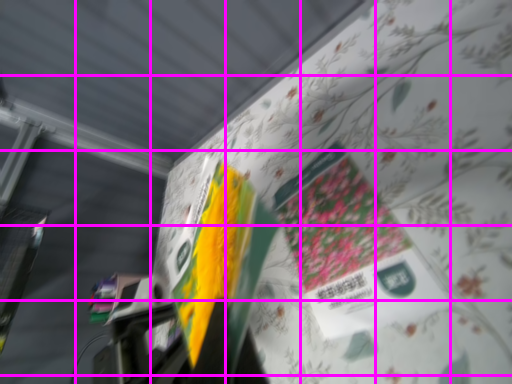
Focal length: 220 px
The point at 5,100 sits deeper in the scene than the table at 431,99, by 228mm.
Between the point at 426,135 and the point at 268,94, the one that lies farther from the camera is the point at 268,94.
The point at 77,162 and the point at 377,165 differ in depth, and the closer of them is the point at 377,165.
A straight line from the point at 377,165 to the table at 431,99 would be 69mm long.
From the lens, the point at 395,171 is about 227mm away.
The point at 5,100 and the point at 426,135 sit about 820mm from each other.
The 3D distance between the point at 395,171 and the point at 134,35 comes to 433mm.
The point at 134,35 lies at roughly 345mm from the camera.
